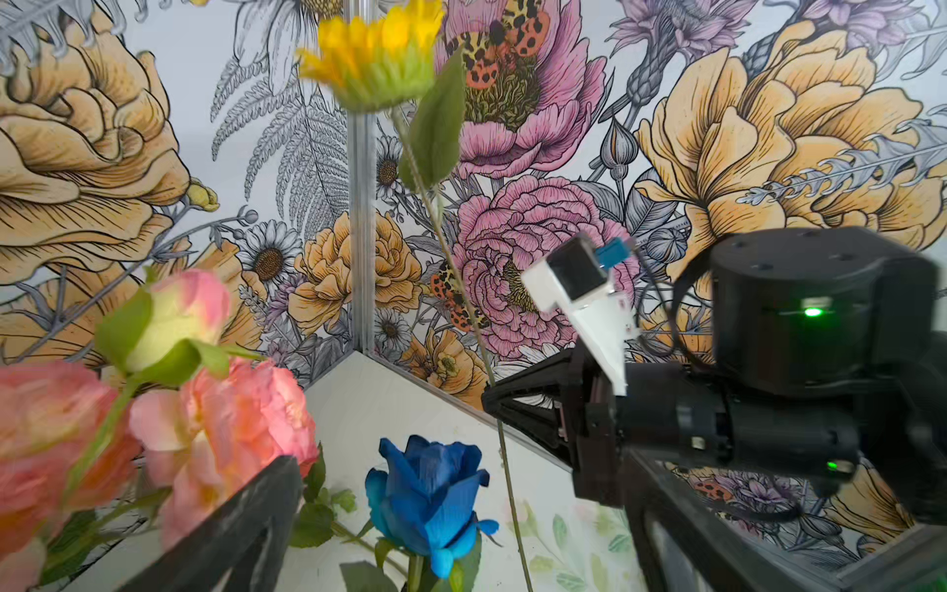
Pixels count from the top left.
How far does the green leaf at pixel x=445, y=103 sit to either side of the jaws? I need it in metres.
Answer:
Left by 0.010m
How far does the hand need to go straight ahead to be even with the green leaf at pixel x=445, y=103? I need it in metres.
Answer:
0.145m
From the camera's perspective on the wrist, up or down to point at the green leaf at pixel x=445, y=103?
Answer:
Up
